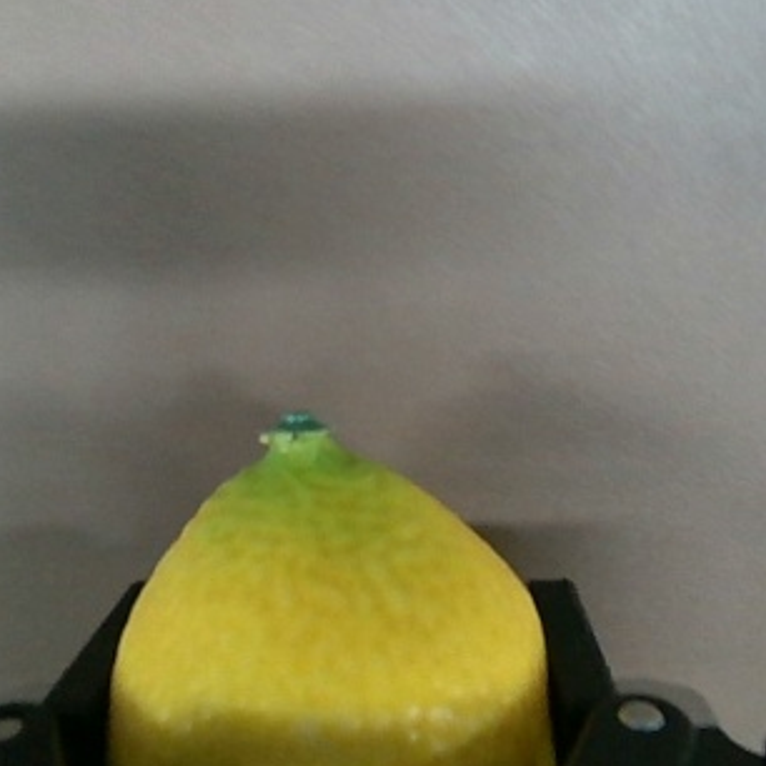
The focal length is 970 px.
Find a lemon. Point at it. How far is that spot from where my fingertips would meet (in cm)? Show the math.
Where the fingertips would meet: at (352, 617), depth ~ 16.4 cm
Lemon: at (329, 674), depth ~ 10.5 cm
Ahead = object depth - fingertip depth = 10.5 - 16.4 = -5.9 cm
Right of the fingertips ~ 0.1 cm
Down from the fingertips ~ -1.5 cm
Distance = sqrt(ahead**2 + right**2 + down**2) = sqrt((-5.9)**2 + 0.1**2 + (-1.5)**2) = 6.1 cm
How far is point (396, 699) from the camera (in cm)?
10.5
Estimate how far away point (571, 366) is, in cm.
17.0
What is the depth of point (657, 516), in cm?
17.5
